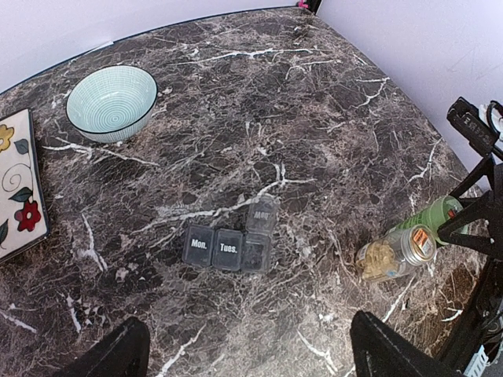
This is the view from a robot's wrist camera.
tool-frame move to the pale green bowl seen at [111, 104] - left: 17.4 cm, up: 6.4 cm and forward: 25.8 cm
axial distance tip to the bottle seen at [391, 257] - 12.9 cm
the floral square plate seen at [23, 215] distance (gripper tips) - 29.4 cm
the bottle seen at [391, 257] left-right relation to gripper - right
